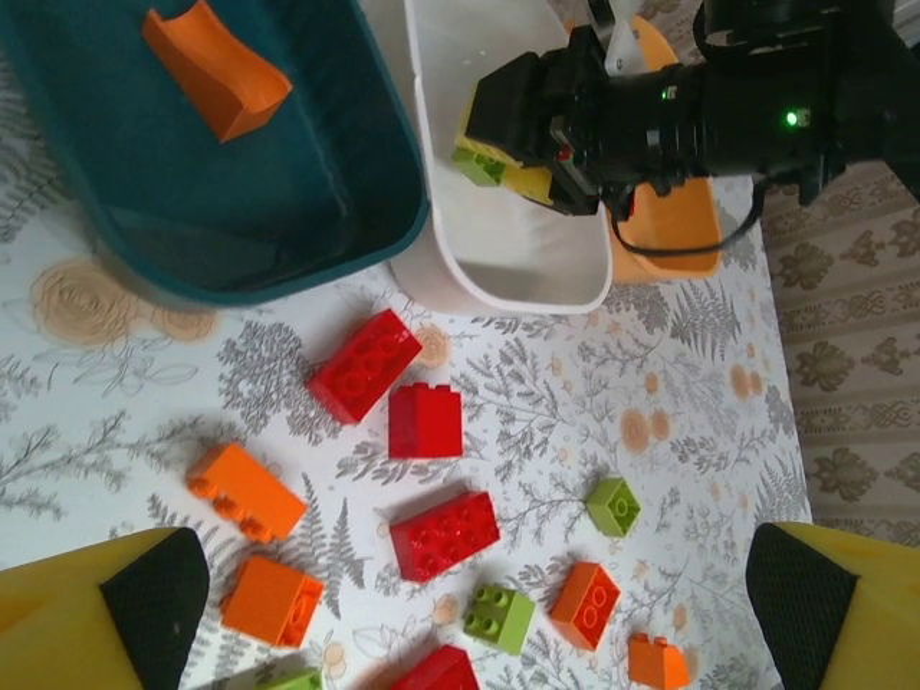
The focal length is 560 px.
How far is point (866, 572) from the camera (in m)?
0.070
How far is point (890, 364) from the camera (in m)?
0.683
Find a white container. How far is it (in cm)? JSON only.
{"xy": [493, 252], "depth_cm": 41.4}
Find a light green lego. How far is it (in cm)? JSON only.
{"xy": [499, 614], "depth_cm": 32.7}
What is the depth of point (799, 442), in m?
0.756
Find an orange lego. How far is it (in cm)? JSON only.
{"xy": [247, 496], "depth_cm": 24.7}
